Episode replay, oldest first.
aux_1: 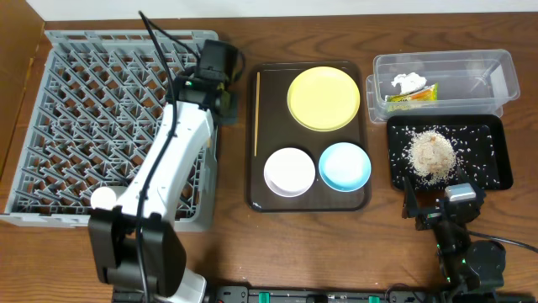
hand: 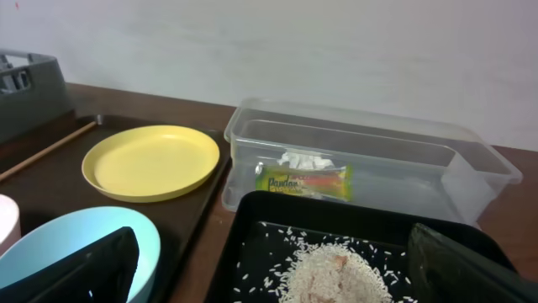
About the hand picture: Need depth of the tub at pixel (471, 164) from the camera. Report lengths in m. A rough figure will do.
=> 0.35
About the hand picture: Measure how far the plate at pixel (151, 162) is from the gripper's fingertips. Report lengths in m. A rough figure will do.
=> 0.35
